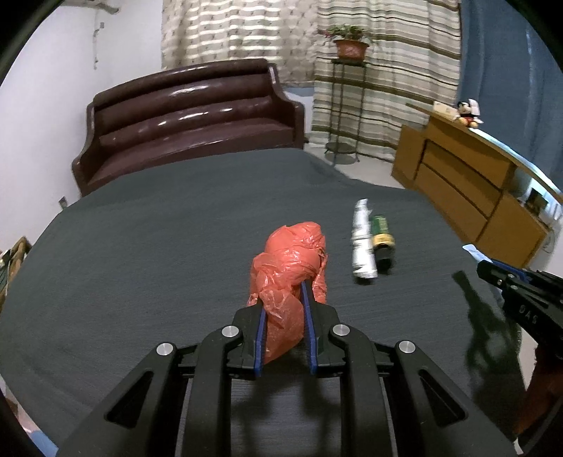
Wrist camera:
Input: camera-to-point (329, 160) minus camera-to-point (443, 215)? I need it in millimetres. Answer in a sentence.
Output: Point (329, 160) is farther from the camera than point (443, 215) by 679 mm.
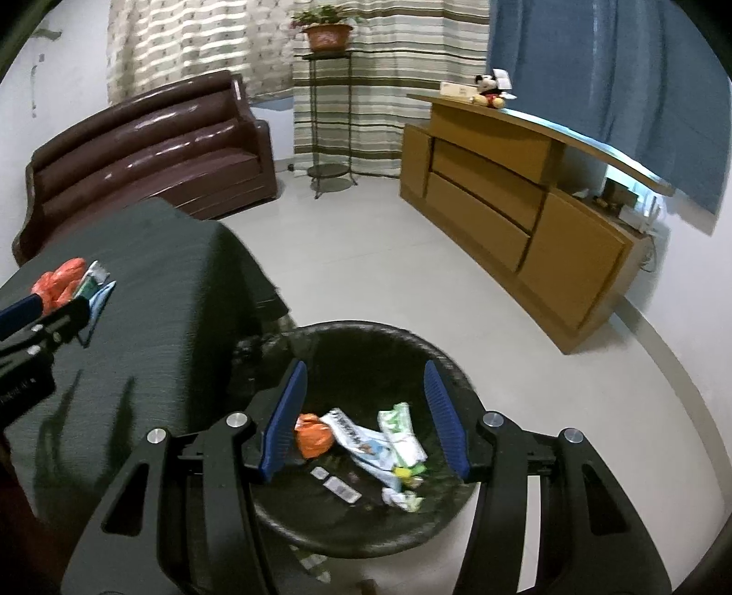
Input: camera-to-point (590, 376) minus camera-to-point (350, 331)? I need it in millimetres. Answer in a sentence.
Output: Point (590, 376) is farther from the camera than point (350, 331) by 446 mm.
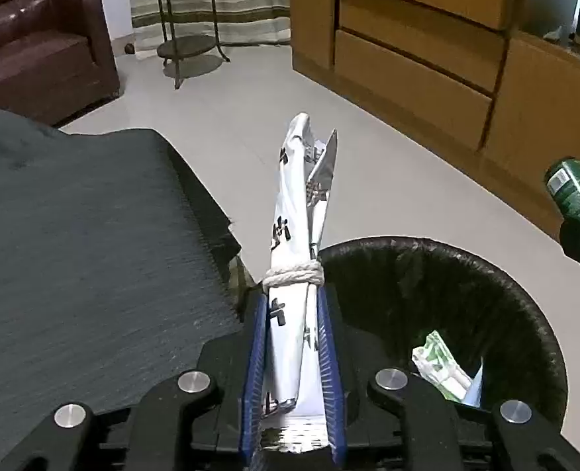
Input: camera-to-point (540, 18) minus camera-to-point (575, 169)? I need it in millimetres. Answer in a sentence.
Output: Point (540, 18) is farther from the camera than point (575, 169) by 634 mm.
